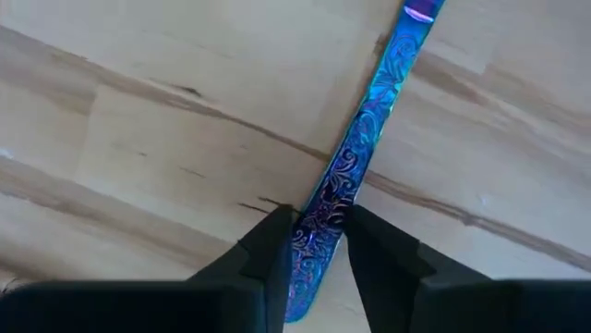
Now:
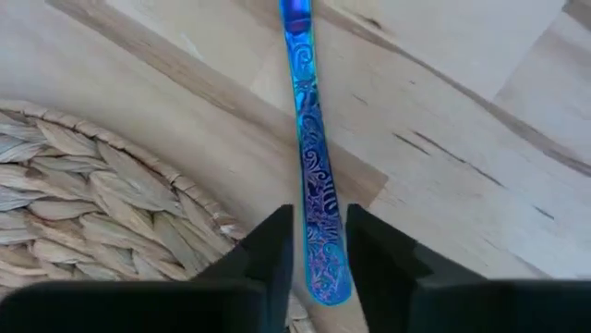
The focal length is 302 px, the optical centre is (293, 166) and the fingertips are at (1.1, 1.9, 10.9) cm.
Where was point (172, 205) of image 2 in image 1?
out of view
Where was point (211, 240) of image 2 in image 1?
out of view
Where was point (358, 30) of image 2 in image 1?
[174, 100]
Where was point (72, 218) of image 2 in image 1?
out of view
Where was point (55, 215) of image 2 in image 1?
out of view
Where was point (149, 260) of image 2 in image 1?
out of view
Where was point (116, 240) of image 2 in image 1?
out of view
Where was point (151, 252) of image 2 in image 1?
out of view
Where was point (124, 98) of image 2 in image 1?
out of view
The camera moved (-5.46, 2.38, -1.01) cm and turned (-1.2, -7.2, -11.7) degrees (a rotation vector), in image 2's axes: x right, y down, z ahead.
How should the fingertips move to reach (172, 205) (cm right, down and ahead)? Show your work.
Match in image 1: out of view, so can't triangulate
Depth by eye ≈ 13.1 cm
Right of the camera = (x - centre x) × depth / focal length = (172 - 293) × 13.1 / 302 = -5.2 cm
Down from the camera = (y - centre y) × depth / focal length = (205 - 166) × 13.1 / 302 = 1.7 cm
Offset = (right, down, depth) - fingertips = (-5.2, 1.7, 13.1) - (1.1, 1.9, 10.9) = (-6.3, -0.2, 2.2) cm
Would closing now pinch that exact spot? no
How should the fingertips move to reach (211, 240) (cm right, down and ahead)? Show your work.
Match in image 1: out of view, so can't triangulate
Depth by eye ≈ 13.1 cm
Right of the camera = (x - centre x) × depth / focal length = (211 - 293) × 13.1 / 302 = -3.6 cm
Down from the camera = (y - centre y) × depth / focal length = (240 - 166) × 13.1 / 302 = 3.2 cm
Offset = (right, down, depth) - fingertips = (-3.6, 3.2, 13.1) - (1.1, 1.9, 10.9) = (-4.7, 1.3, 2.2) cm
Would closing now pinch that exact spot? no
